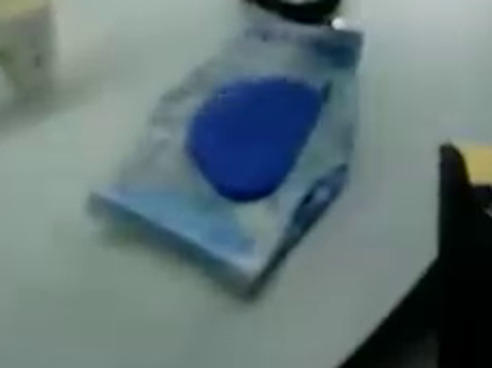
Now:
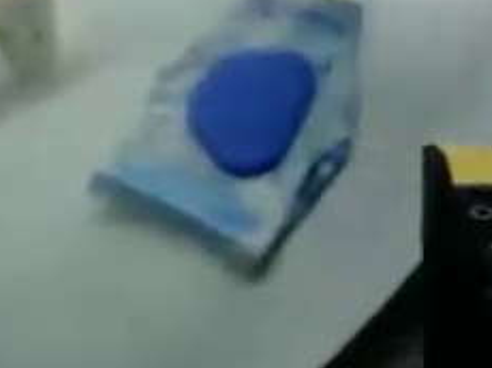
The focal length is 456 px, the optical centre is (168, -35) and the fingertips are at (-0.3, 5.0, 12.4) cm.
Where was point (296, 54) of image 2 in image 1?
[295, 82]
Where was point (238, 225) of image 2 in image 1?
[234, 248]
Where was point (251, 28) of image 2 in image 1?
[252, 55]
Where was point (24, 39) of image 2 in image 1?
[26, 60]
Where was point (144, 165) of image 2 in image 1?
[141, 188]
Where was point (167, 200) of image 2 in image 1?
[163, 222]
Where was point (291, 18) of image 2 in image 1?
[292, 45]
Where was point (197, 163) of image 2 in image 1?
[195, 187]
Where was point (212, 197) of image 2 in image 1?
[209, 221]
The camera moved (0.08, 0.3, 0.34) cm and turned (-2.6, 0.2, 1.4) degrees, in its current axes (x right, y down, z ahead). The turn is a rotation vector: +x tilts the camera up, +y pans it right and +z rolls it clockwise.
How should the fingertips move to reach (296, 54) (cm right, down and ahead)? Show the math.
Same point in image 1: (295, 82)
Lens distortion: small
Corrected for the turn = (295, 82) rotated by (2.6, -0.2, -1.4) degrees = (295, 57)
Shift in y = 57 - 54 = 3 px, too small to triangulate
Depth: about 32.0 cm
Right of the camera: about 9.4 cm
Down from the camera: about 6.6 cm
From the fingertips = (right, down, depth) - fingertips = (9.4, 6.6, 32.0) - (-0.3, 5.0, 12.4) = (9.7, 1.6, 19.6) cm
Is that point where the fingertips would close? no
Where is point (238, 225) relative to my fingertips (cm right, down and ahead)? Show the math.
Same point in image 1: (234, 248)
Lens distortion: too large to triangulate
Depth: about 20.3 cm
Right of the camera: about 3.6 cm
Down from the camera: about 13.3 cm
From the fingertips = (right, down, depth) - fingertips = (3.6, 13.3, 20.3) - (-0.3, 5.0, 12.4) = (3.9, 8.3, 7.9) cm
Is that point where the fingertips would close? no
